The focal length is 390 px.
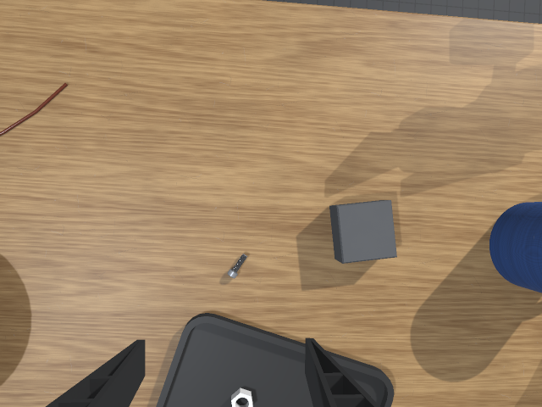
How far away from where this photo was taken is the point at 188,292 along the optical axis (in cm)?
38.1

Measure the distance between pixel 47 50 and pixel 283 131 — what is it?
238mm

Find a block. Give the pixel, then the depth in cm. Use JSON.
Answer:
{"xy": [362, 231], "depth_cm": 36.1}

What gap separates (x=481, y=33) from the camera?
40.3 cm

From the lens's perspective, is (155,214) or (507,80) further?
(507,80)

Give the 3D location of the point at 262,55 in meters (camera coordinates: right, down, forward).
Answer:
(-0.009, -0.146, 0.386)

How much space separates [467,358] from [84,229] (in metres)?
0.406

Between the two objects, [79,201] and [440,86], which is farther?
[440,86]

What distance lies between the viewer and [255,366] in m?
0.383

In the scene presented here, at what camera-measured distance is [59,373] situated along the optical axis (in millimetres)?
372

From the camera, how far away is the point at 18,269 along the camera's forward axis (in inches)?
14.51

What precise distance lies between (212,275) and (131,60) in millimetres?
222

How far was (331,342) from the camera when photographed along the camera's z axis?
1.285 ft

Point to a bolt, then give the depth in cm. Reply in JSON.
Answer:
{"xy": [237, 266], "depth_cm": 37.8}

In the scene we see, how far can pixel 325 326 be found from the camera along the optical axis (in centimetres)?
39.1

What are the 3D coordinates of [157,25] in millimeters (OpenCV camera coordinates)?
(-110, -173, 378)

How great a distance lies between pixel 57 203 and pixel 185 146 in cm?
13.3

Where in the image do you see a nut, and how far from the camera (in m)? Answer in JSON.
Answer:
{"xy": [241, 394], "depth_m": 0.372}

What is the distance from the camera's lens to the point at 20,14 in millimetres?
369
